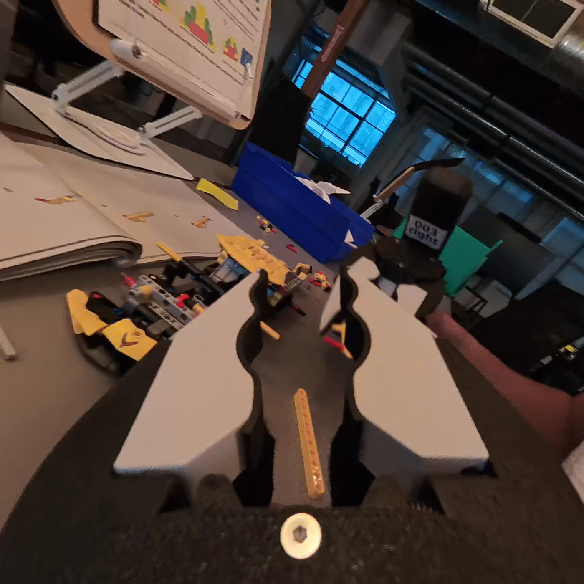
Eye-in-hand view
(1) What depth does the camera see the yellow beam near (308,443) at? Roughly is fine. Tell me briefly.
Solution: It's roughly 230 millimetres from the lens.
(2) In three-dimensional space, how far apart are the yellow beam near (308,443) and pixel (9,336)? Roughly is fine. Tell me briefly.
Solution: Somewhere around 186 millimetres.
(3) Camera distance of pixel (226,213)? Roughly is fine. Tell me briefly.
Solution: Its depth is about 577 millimetres.
